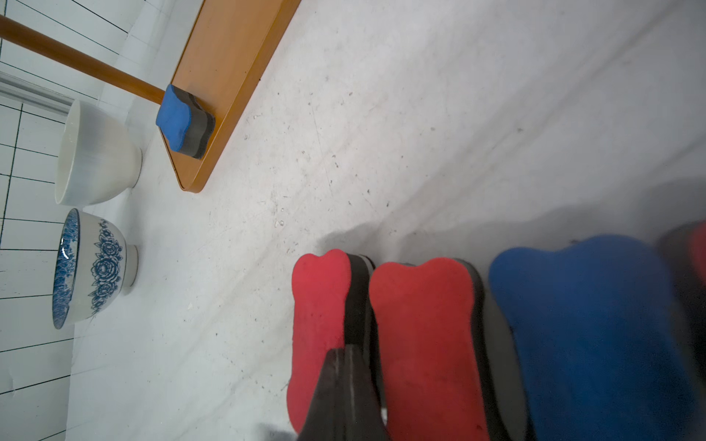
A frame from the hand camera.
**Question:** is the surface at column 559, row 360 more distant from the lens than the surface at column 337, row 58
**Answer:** no

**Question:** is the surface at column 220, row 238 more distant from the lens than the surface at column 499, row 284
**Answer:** yes

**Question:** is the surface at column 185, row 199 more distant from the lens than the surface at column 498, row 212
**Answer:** yes

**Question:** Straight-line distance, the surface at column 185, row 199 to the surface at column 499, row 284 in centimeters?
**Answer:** 26.8

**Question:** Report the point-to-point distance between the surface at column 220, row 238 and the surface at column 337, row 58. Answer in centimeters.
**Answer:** 15.0

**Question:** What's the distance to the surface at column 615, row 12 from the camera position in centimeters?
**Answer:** 8.0

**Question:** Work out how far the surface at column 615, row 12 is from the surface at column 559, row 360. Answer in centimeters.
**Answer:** 10.3

